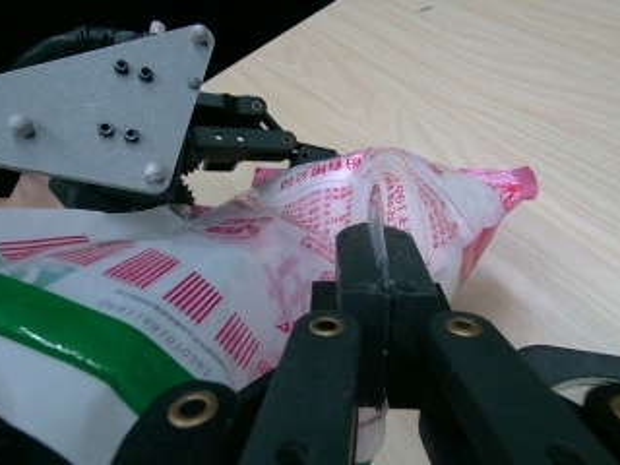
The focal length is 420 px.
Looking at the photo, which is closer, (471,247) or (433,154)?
(471,247)

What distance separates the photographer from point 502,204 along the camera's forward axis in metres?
0.187

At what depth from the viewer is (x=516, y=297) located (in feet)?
0.789

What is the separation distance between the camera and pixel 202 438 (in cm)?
5.2

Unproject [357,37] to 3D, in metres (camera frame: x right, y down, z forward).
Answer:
(0.051, -0.206, 0.441)

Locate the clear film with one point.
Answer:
[380, 252]

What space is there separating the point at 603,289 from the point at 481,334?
21.2cm

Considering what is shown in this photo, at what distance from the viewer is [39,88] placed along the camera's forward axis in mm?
119

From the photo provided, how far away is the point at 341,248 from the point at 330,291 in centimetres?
1.0

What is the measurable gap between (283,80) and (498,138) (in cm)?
22.8

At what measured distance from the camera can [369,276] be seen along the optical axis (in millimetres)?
85

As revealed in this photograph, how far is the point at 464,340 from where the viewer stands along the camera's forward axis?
0.217 feet

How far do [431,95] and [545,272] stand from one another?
0.186 meters

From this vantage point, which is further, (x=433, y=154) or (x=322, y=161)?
(x=433, y=154)

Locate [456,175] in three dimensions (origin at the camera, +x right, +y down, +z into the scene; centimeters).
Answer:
(6.6, -2.6, 18.6)

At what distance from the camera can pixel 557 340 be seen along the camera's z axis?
0.221 meters

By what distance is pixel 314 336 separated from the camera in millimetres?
69

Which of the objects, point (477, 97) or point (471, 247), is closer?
point (471, 247)
